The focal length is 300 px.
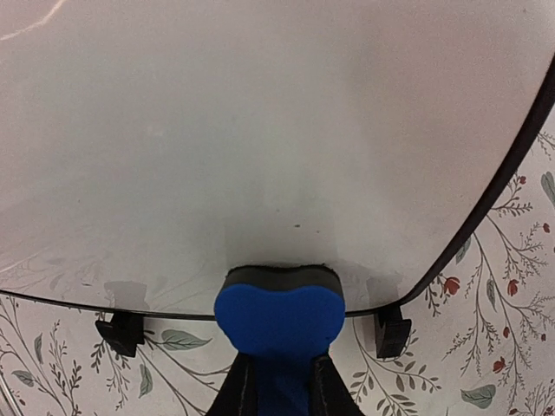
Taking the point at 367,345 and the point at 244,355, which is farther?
the point at 367,345

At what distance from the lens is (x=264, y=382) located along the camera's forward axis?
83mm

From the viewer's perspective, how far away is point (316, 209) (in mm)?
74

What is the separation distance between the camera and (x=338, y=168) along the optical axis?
0.063 metres

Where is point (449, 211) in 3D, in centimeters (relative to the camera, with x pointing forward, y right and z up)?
(7.6, 4.9, -0.2)

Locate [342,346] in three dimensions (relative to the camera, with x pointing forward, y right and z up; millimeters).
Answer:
(155, 37, -80)

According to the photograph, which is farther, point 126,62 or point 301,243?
point 301,243

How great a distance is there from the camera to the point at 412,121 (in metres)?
0.053

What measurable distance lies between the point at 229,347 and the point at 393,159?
14.5 cm

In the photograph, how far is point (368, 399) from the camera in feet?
0.486

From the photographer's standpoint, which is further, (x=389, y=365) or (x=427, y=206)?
(x=389, y=365)

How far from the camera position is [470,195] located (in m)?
0.070

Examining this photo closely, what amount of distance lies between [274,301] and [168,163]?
45 millimetres

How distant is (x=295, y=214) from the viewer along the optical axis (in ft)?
0.248

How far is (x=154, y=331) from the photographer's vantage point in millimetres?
162

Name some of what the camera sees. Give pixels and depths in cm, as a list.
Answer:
- small blue foam eraser block (279, 309): 7.8 cm

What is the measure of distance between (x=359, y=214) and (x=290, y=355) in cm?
4.6

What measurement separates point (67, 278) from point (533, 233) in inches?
11.28
